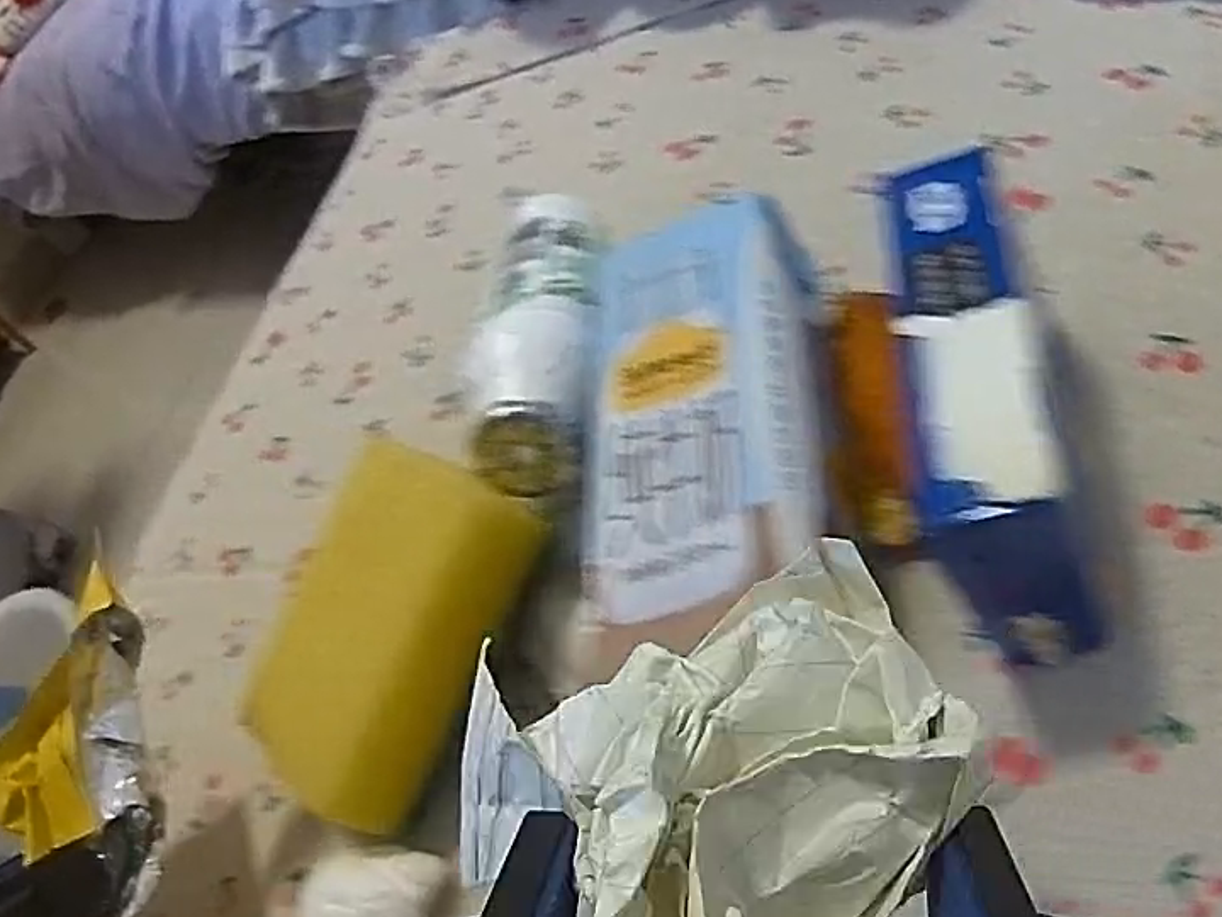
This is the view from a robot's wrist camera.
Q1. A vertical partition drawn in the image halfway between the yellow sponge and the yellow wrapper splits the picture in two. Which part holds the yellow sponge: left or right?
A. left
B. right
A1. B

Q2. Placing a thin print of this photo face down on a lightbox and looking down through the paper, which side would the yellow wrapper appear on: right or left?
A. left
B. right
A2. B

